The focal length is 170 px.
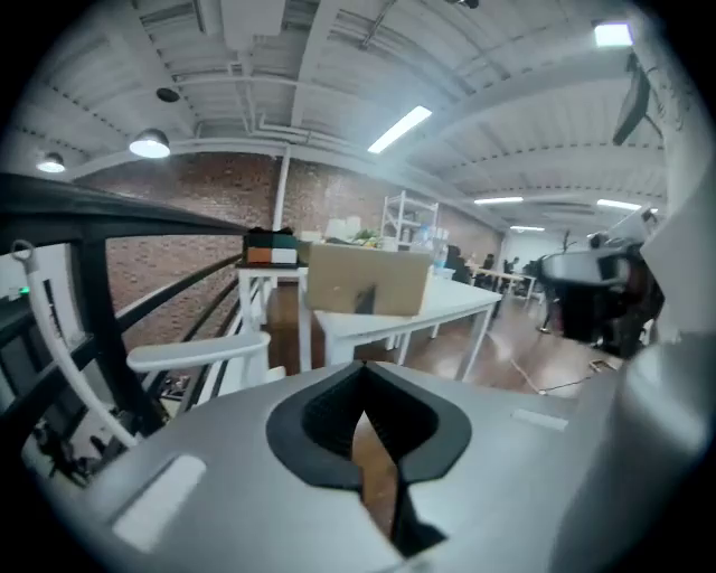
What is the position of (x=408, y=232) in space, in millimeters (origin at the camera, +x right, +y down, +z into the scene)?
(1020, -1080, 3319)

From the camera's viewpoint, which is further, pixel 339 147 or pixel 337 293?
pixel 339 147

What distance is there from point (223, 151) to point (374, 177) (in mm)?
2717

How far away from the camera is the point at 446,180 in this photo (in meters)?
3.36

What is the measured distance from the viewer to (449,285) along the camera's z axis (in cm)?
73.3

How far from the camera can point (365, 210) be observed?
10.153ft

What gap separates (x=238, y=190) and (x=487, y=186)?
524.6cm

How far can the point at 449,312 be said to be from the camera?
1.451ft

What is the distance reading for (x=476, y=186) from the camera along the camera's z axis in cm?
338.5

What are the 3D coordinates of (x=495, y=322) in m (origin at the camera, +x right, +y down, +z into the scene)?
(2.213, 0.627, 2.289)

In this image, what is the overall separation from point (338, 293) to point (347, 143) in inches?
118.41

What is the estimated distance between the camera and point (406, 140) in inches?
92.12

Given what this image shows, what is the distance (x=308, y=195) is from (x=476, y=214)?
15.347 ft

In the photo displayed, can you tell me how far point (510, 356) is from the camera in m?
1.40

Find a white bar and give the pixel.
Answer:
(200, 354)

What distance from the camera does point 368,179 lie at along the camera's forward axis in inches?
116.52

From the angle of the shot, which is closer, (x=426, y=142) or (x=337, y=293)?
(x=337, y=293)

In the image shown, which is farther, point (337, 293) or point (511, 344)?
point (511, 344)
